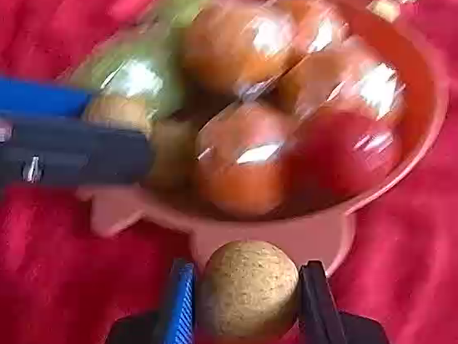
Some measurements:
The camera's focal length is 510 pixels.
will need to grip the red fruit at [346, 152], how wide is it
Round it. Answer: I'd estimate 3 centimetres.
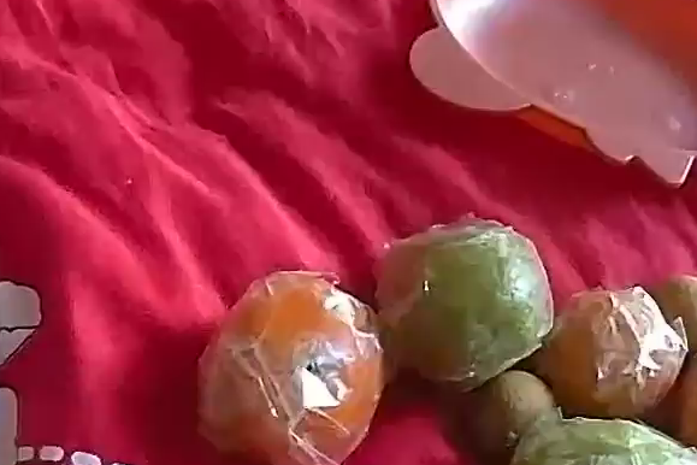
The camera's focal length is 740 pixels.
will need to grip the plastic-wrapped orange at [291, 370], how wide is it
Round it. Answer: I'd estimate 4 centimetres.
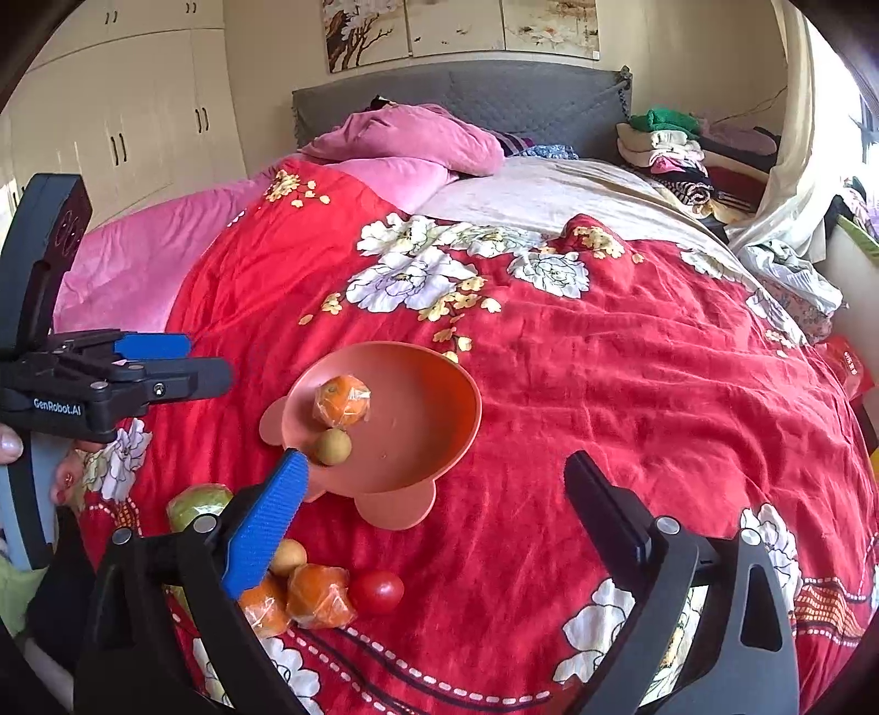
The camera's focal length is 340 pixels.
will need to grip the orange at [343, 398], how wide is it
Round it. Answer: I'd estimate 4 centimetres.
